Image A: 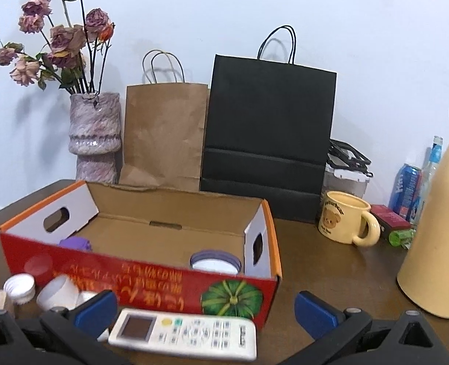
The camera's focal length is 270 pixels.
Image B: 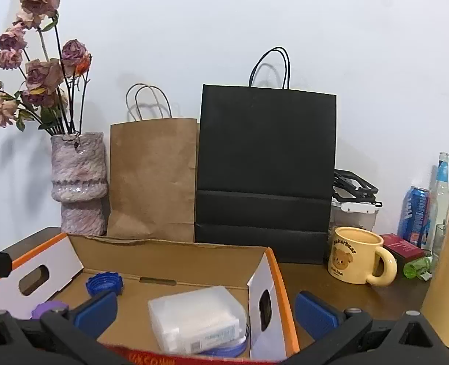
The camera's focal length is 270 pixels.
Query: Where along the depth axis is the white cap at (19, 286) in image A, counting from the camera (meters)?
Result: 0.225 meters
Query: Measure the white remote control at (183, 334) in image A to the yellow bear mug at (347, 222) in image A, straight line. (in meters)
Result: 0.377 meters
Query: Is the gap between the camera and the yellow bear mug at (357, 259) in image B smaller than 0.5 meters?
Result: Yes
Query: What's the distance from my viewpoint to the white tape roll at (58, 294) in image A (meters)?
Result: 0.204 meters
